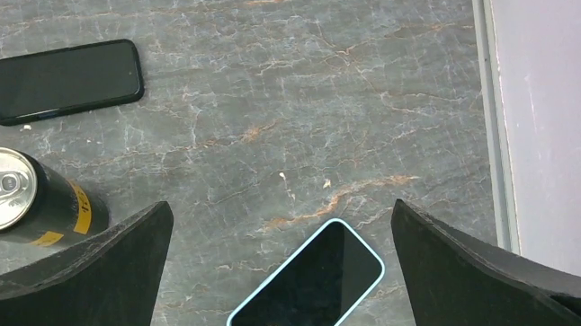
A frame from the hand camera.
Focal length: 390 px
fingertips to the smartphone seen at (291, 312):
0.24 m
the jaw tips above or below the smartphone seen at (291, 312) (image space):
above
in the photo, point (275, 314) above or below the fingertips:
below
